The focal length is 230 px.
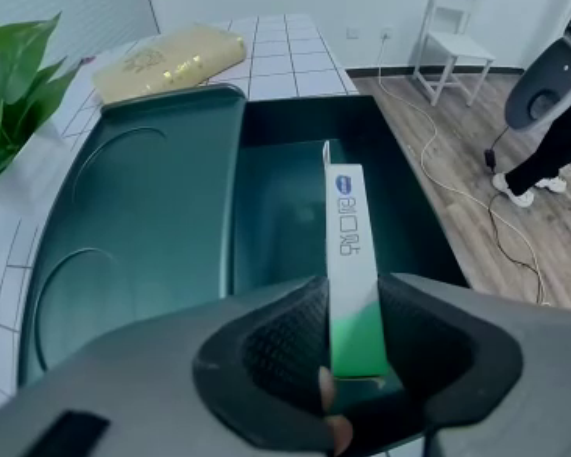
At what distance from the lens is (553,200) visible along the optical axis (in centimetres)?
91.0

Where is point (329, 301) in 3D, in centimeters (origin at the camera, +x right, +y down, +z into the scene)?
(1.9, 3.3, 10.7)

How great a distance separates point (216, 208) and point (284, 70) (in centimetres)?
28.4

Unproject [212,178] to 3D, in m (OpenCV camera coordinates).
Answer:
(-0.046, -0.030, 0.148)

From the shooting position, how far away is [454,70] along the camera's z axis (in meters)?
1.51

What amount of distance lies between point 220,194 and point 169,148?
0.206ft

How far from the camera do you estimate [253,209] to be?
0.21m

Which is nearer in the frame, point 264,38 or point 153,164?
point 153,164

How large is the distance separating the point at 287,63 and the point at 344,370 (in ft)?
1.29

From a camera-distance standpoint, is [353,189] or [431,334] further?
[353,189]

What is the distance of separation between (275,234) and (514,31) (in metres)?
2.92

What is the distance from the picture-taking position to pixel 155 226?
13.9 cm

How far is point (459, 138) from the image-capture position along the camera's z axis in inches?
47.64

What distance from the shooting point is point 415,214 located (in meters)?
0.15

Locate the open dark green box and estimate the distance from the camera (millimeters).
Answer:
[297, 219], 206 millimeters

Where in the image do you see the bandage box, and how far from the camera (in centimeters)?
(350, 261), 10.8 centimeters

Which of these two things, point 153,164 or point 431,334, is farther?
point 153,164

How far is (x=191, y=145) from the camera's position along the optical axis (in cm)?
16.3

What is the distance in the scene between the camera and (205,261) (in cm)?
12.7
